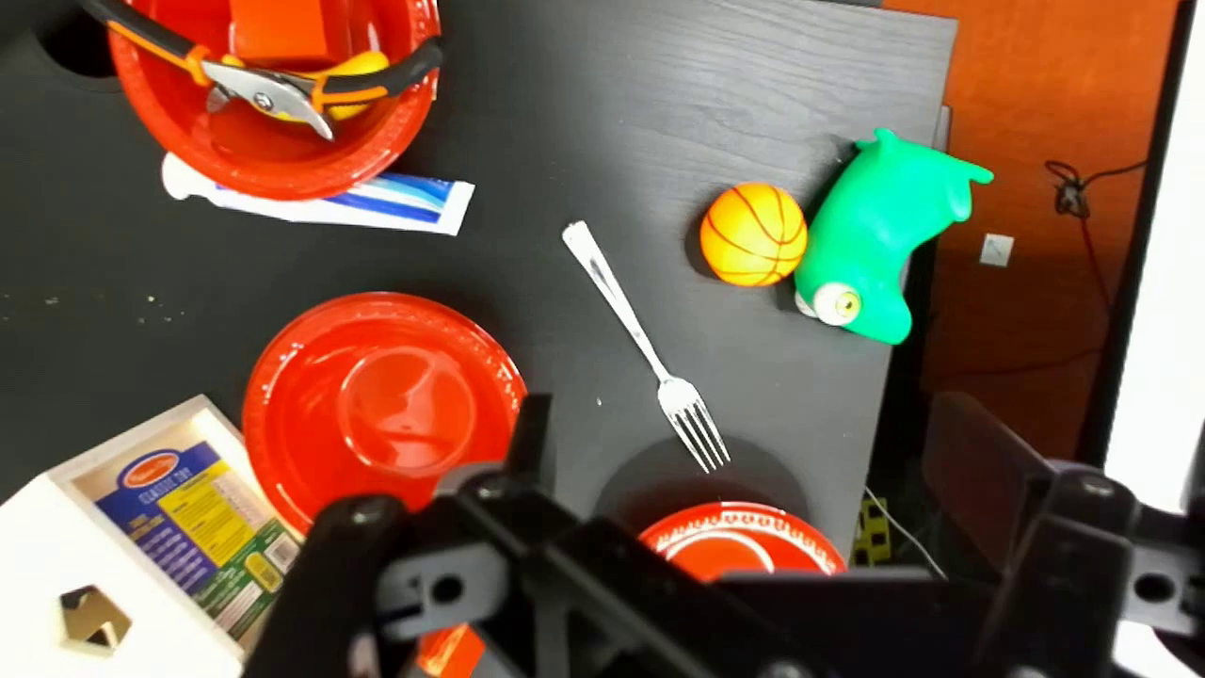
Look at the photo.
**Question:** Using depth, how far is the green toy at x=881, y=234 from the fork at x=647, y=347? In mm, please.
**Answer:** Approximately 162 millimeters.

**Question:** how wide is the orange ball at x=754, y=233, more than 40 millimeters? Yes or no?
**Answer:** Yes

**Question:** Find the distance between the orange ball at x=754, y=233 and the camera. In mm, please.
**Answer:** 399 millimeters or so.

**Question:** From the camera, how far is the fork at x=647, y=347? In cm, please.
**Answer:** About 46.9 centimeters.

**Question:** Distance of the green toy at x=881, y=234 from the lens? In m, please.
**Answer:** Approximately 0.405 meters.

